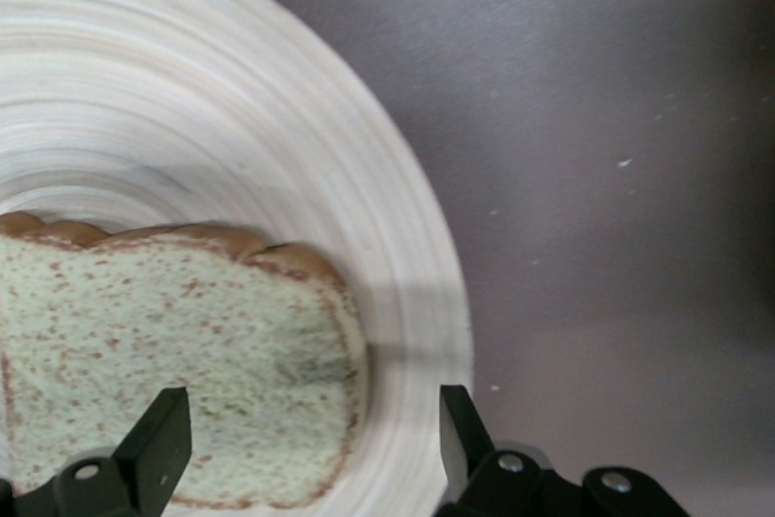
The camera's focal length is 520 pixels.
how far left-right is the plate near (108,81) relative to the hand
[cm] 7.0 centimeters left
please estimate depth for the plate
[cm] 17.5 centimeters
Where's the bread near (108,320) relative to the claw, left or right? left
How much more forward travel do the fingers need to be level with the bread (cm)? 2.4 centimeters
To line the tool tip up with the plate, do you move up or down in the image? up
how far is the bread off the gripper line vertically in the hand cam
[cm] 1.9 centimeters up
